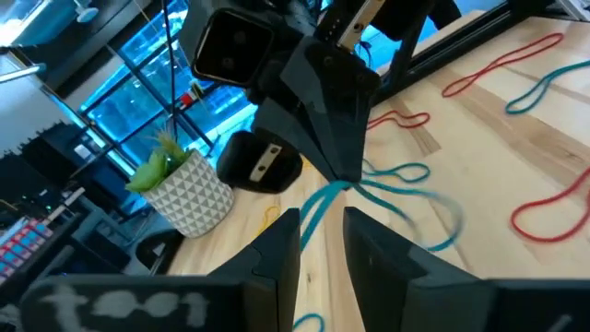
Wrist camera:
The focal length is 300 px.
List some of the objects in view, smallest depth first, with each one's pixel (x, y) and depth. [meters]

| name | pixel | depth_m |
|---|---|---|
| red string | [468, 80] | 0.441 |
| white patterned plant pot | [193, 198] | 0.537 |
| green succulent plant | [167, 158] | 0.540 |

